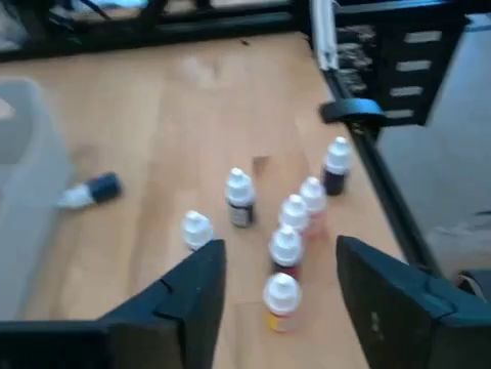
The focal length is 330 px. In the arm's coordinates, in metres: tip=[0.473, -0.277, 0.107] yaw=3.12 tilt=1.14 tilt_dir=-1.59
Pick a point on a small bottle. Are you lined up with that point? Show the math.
Small bottle: pixel (282, 295)
Going straight down, the gripper lands at: (270, 357)
Error right in the picture ≈ 0.006 m
Error up in the picture ≈ 0.015 m
Picture right, in the arm's axes = (cos(yaw), sin(yaw)) = (cos(3.12), sin(3.12)) = (-1.000, 0.022)
Picture up, in the arm's axes = (-sin(yaw), cos(yaw)) = (-0.022, -1.000)
Move = error right × picture right + error up × picture up = 0.006 × (-1.000, 0.022) + 0.015 × (-0.022, -1.000) = (-0.006, -0.015) m
Target = tip + move = (0.473, -0.277) + (-0.006, -0.015) = (0.467, -0.292) m
Length of the move = √((-0.006)² + (-0.015)²) = 0.016 m
Lined up (within 0.02 m)? 0.016 < 0.02, so yes
